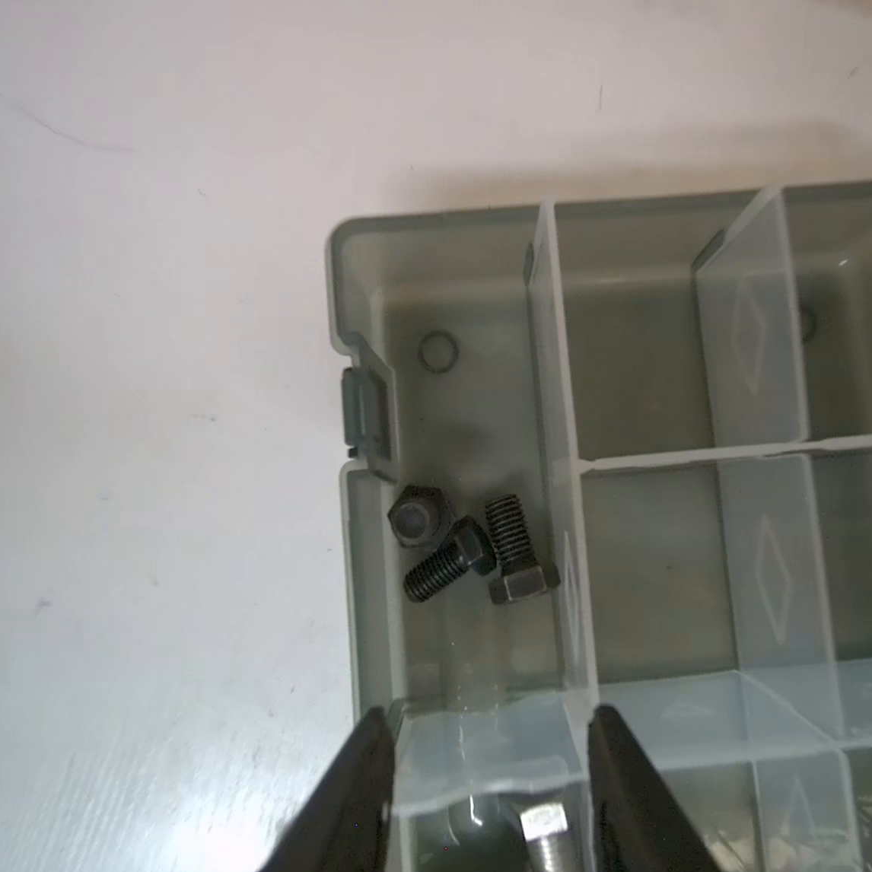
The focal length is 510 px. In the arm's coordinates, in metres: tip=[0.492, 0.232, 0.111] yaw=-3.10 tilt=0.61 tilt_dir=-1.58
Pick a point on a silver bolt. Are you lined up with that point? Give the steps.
Silver bolt: pixel (542, 846)
Going straight down, the gripper lands at: (476, 630)
Gap right in the image ≈ 0.021 m
Gap up in the image ≈ -0.060 m
Image right, in the arm's axes = (cos(yaw), sin(yaw)) = (cos(-3.10), sin(-3.10)) = (-0.999, -0.042)
Image up, in the arm's axes = (-sin(yaw), cos(yaw)) = (0.042, -0.999)
Move = gap right × image right + gap up × image up = 0.021 × (-0.999, -0.042) + (-0.060) × (0.042, -0.999) = (-0.023, 0.059) m
Goal = tip + move = (0.492, 0.232) + (-0.023, 0.059) = (0.469, 0.291) m
Length of the move = √((-0.023)² + 0.059²) = 0.063 m
Lined up (within 0.02 m)? 0.063 ≥ 0.02, so no
